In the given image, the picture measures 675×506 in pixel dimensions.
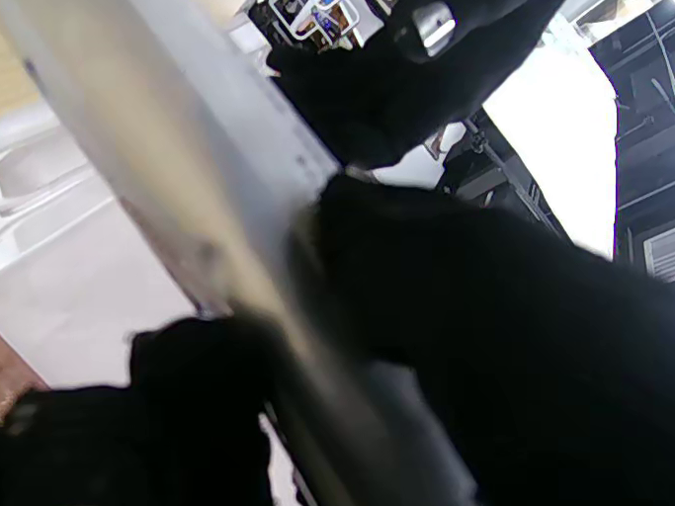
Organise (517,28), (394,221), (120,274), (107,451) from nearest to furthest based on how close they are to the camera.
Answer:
(107,451) < (394,221) < (517,28) < (120,274)

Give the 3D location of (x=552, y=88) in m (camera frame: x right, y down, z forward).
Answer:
(0.695, -0.542, 2.030)

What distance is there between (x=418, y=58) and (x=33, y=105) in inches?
22.00

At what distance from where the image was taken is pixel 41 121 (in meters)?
0.61

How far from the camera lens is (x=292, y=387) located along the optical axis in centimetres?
9.2

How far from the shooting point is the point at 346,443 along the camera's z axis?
3.65 inches

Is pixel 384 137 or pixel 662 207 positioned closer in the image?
pixel 384 137

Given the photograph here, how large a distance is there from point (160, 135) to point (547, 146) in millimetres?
1758

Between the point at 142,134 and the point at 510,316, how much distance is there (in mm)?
67

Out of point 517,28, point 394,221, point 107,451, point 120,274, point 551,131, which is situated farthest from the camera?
point 551,131

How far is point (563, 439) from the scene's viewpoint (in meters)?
0.06

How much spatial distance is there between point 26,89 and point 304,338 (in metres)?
0.60

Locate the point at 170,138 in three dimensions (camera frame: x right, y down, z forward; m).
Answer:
(-0.030, -0.020, 0.094)

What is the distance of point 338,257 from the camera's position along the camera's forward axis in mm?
90

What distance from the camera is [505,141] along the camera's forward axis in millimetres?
1577

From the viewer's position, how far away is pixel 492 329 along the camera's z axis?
0.228ft

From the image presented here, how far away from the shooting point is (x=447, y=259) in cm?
7.7

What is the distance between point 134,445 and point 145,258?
0.64m

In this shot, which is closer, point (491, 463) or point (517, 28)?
point (491, 463)

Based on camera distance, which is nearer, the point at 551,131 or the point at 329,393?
the point at 329,393

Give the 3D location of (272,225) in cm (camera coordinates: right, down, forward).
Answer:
(-1.2, -0.5, 9.4)

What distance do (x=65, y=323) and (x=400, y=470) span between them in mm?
553

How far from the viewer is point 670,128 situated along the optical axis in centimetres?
433.6
